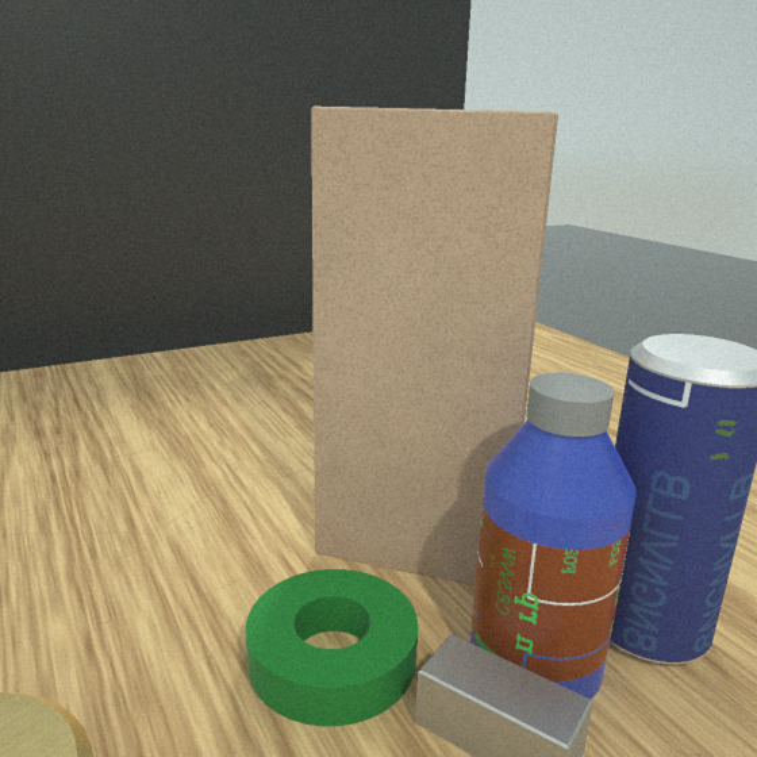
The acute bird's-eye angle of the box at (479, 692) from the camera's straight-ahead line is 56 degrees.
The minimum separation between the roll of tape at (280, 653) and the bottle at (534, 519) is 2.3 cm.
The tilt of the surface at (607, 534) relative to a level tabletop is 90 degrees.
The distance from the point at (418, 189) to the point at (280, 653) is 19.4 cm.
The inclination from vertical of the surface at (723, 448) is 0 degrees.
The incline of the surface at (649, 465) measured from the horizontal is 90 degrees.
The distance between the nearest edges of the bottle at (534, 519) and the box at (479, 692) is 0.6 cm.
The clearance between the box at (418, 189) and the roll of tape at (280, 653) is 3.1 cm.
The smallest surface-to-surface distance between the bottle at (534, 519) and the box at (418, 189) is 1.6 cm.
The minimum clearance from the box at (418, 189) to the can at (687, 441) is 4.0 cm.
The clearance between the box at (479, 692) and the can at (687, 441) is 5.7 cm.
